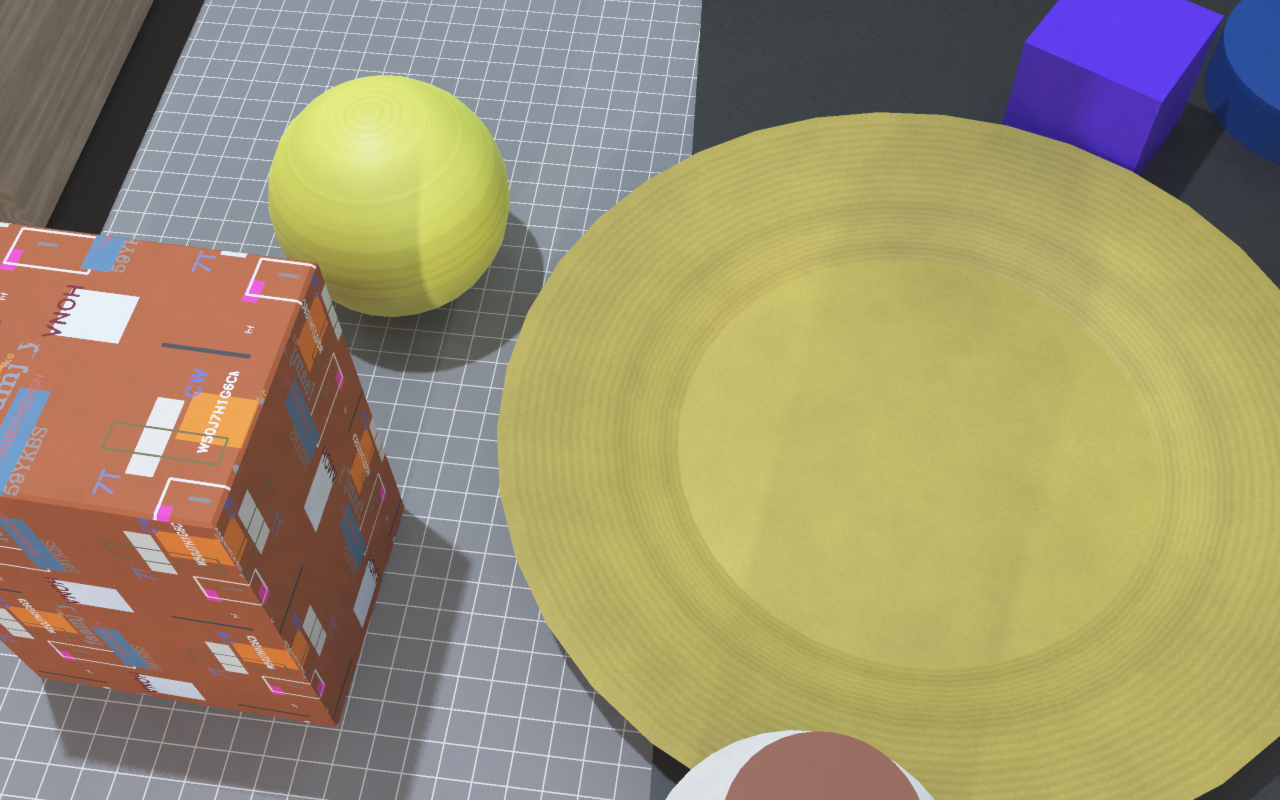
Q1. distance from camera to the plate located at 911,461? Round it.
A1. 0.37 m

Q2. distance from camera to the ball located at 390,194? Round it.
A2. 0.35 m

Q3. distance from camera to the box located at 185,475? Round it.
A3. 0.25 m

